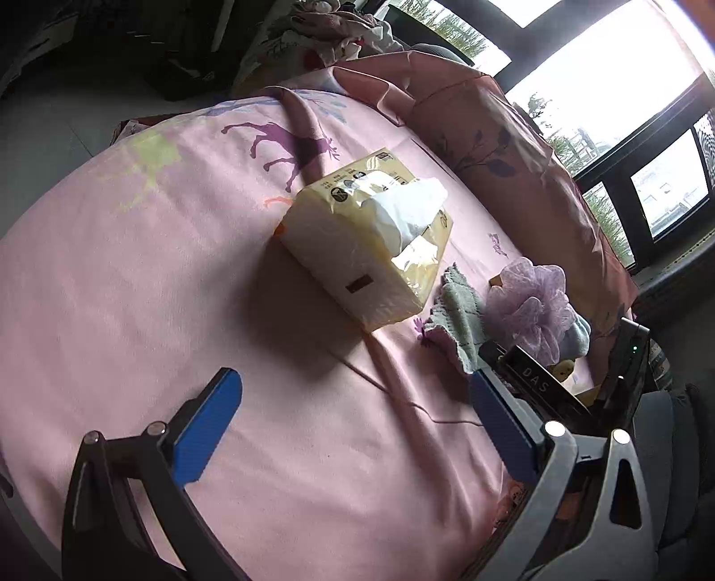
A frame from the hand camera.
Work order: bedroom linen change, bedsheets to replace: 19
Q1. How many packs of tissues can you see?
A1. There is one pack of tissues.

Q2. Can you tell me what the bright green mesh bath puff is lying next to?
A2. The mesh bath puff is pale purple, not green, and it lies next to a grey-green cloth.

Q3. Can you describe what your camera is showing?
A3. Your gripper's two blue-padded fingers are over a pink printed bedsheet with a tissue pack, a grey-green cloth and a purple mesh puff on it, beside a bright window.

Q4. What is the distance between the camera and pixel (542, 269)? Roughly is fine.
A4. 0.25 m

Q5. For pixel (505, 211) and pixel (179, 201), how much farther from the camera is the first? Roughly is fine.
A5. 0.36 m

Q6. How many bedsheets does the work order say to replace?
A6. 19 bedsheets

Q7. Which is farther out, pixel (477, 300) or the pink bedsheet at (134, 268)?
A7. pixel (477, 300)

